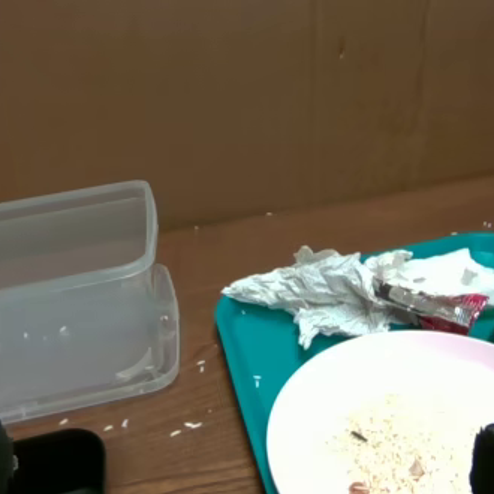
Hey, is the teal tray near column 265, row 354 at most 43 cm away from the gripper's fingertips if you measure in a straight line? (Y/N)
Y
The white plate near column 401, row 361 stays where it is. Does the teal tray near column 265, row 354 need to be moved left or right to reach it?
right
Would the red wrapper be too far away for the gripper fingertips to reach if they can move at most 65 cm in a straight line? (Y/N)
N
